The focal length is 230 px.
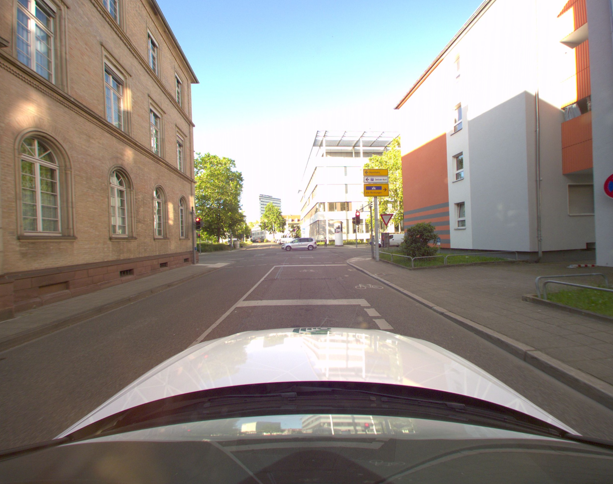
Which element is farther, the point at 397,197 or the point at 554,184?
the point at 397,197

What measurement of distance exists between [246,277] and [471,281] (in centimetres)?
817

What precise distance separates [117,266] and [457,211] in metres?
17.1

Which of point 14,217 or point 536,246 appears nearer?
point 14,217

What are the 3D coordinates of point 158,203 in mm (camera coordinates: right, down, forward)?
(-8165, -2113, 12961)

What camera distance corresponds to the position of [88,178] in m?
7.83

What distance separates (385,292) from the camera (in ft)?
22.1

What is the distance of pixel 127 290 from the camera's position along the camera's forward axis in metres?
7.89

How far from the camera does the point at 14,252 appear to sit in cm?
564

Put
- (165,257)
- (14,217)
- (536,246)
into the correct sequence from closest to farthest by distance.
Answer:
(14,217) → (536,246) → (165,257)

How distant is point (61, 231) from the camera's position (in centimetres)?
708

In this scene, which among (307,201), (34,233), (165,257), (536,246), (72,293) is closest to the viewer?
(34,233)

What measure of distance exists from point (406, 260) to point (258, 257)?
530 inches

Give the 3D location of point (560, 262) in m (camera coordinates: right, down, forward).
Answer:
(10.39, 0.84, 9.47)

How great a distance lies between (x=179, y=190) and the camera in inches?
594

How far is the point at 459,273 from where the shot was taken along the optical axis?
8.40m

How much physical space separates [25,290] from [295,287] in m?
6.73

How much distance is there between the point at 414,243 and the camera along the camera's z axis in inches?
446

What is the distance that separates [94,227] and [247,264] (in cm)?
887

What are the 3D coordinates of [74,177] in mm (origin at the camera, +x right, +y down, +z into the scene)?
(-7177, -1959, 7306)

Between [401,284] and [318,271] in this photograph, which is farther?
[318,271]

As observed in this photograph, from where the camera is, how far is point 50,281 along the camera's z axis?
637 centimetres

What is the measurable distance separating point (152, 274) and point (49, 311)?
5.76 meters
